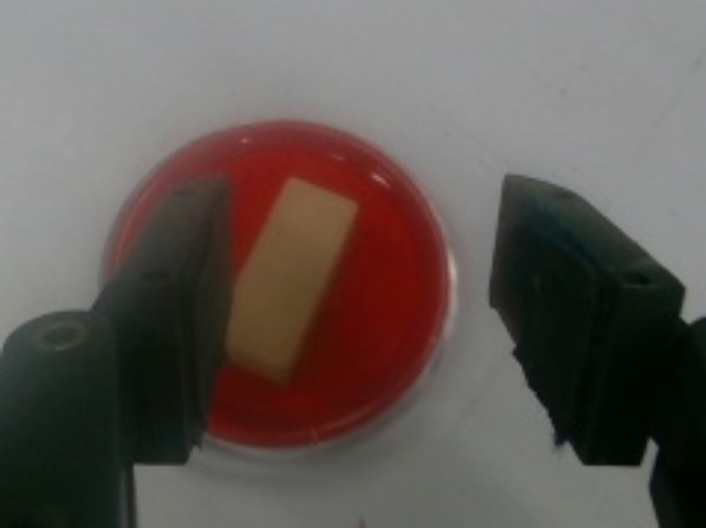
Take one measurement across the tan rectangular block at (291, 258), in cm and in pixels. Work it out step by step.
True size ~ 4.1 cm
Edges: (246, 366), (322, 189)
Size in pixels = sqrt((322 - 246)**2 + (366 - 189)**2) = 193 px
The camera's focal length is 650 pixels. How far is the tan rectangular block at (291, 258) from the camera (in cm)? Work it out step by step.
Depth = focal length * true size / size in pixels = 650 * 4.1 / 193 = 13.8 cm
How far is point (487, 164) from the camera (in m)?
0.174
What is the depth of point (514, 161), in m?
0.175
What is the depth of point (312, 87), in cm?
18.2
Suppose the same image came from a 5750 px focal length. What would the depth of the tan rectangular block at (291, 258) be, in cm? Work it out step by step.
Depth = focal length * true size / size in pixels = 5750 * 4.1 / 193 = 122.2 cm
